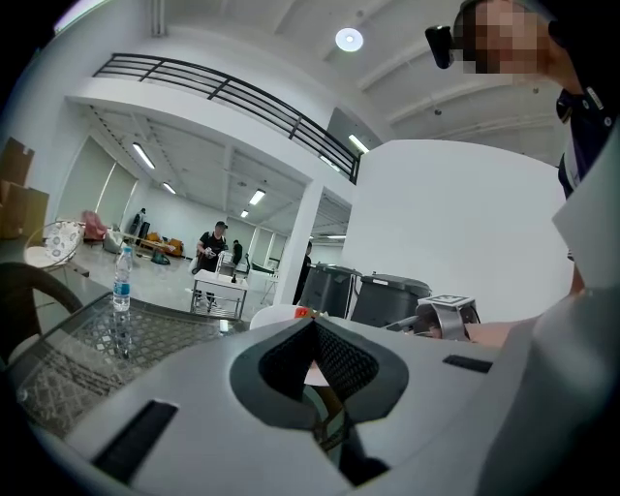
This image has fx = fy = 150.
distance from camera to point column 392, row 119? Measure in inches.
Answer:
117.2 inches
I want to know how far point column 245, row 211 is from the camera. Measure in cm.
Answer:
484.3 centimeters
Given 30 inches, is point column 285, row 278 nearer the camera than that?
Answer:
No
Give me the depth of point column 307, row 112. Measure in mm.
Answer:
2267 millimeters
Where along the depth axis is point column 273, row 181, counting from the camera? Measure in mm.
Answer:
2884 millimeters
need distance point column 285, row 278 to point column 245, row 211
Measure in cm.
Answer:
385.3 centimeters
